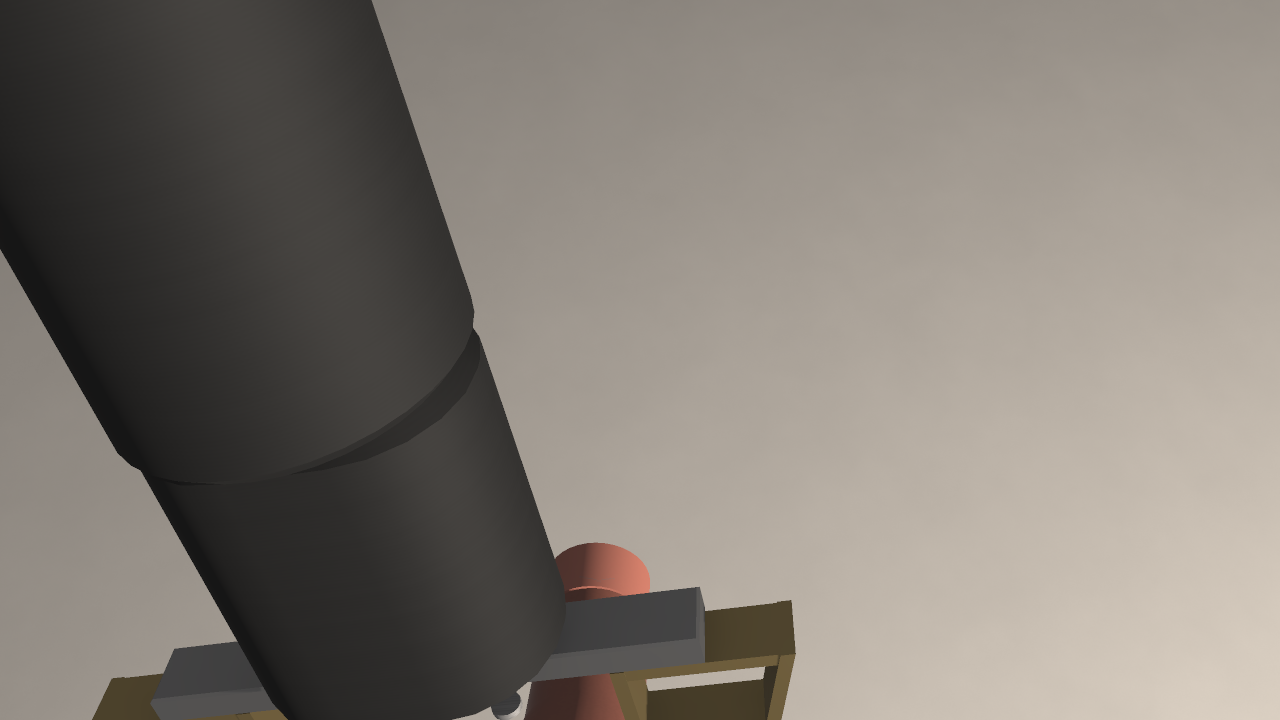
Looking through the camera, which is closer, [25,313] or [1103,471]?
[1103,471]

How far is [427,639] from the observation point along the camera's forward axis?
0.189m

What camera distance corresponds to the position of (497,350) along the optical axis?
31.47 inches

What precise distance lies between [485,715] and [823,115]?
47.9 centimetres

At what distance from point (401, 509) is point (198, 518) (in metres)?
0.029

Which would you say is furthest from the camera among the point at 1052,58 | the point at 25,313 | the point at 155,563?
the point at 1052,58

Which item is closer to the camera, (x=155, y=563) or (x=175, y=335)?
(x=175, y=335)

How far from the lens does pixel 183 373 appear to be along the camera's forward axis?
5.97 inches

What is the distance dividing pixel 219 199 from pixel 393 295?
1.04 inches

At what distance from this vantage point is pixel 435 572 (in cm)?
18.3

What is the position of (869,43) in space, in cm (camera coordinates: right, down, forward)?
(17.1, -23.5, 94.3)

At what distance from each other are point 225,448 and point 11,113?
0.154 ft

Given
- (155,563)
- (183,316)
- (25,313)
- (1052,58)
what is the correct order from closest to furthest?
(183,316)
(155,563)
(25,313)
(1052,58)

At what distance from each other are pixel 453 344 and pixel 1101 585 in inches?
24.79

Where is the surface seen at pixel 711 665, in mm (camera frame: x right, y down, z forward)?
(12, 50, 210)

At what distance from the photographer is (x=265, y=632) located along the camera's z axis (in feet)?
0.622

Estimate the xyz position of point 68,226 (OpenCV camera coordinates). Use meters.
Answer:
(-0.063, -0.015, 0.141)

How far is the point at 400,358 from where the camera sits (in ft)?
0.535

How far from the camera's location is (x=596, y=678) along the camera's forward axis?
0.321m

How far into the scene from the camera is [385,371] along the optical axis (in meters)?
0.162

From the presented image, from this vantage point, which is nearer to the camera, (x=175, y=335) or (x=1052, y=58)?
(x=175, y=335)

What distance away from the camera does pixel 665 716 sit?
8.86 inches
